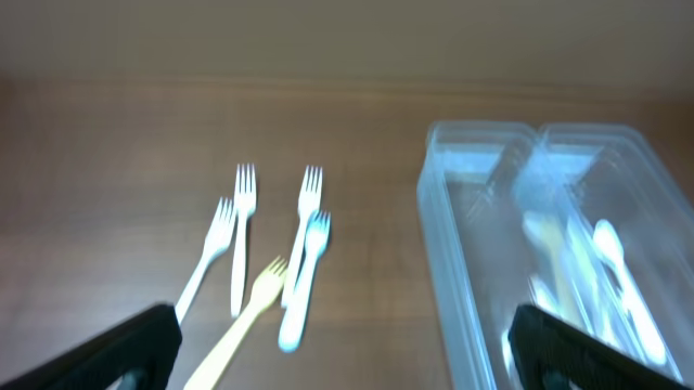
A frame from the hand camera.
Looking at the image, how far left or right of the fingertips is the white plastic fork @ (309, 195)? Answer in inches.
Left 2.0 inches

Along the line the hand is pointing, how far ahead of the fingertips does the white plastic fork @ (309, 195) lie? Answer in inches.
13.1 inches

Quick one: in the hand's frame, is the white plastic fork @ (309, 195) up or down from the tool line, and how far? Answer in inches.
Down 4.9 inches

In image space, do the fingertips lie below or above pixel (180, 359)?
Above

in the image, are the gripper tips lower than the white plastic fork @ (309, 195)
Yes

